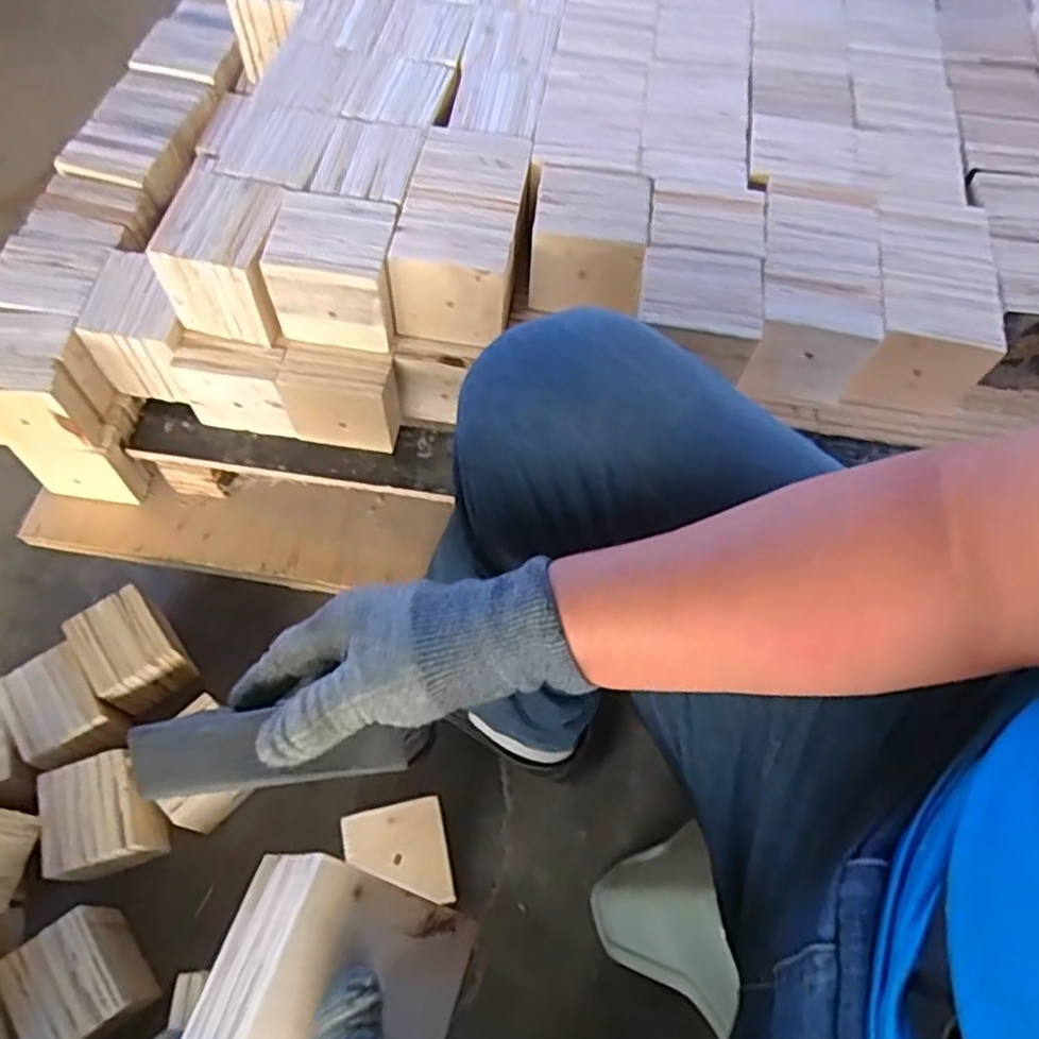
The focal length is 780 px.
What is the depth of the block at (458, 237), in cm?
66.7
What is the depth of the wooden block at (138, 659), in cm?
83.1
